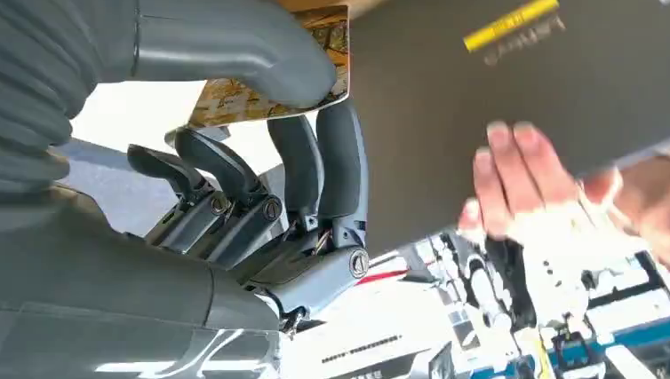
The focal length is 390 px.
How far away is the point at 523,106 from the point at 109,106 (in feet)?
1.302

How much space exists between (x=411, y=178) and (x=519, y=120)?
84mm

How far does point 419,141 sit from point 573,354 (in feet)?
6.306

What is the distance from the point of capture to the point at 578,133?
0.794ft

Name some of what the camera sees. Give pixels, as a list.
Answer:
- card (235, 101)

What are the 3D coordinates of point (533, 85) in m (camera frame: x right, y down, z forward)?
(0.141, -0.074, 0.271)

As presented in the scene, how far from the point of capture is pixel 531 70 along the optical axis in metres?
0.277

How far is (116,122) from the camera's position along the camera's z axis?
0.431m

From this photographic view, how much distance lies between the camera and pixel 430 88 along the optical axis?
316 millimetres

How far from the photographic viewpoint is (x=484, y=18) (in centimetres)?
31.8

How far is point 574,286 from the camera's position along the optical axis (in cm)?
173.8

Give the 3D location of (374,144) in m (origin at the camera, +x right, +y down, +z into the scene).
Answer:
(0.033, -0.038, 0.321)

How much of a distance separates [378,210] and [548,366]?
75.58 inches

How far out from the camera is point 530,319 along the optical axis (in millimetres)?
1768

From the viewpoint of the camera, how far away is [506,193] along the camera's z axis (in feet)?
0.808

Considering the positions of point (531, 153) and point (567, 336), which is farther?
point (567, 336)
